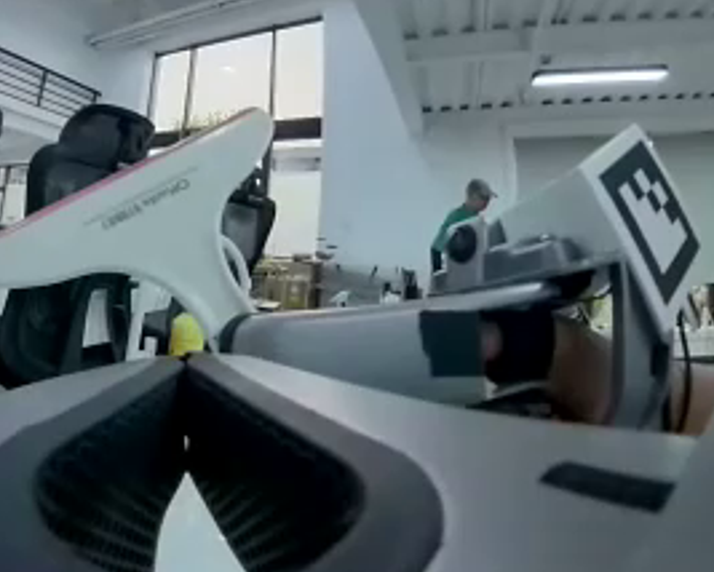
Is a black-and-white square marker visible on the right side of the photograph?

Yes, one is visible.

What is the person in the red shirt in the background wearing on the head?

A cap, but the shirt is green.

Is the point at (426, 362) at less than 0.17 m from the camera? Answer yes or no.

Yes

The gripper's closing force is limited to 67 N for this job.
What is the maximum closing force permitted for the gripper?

The maximum permitted closing force is 67 N.

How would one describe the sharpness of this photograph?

The photograph is rather soft and blurred, with little fine detail visible.

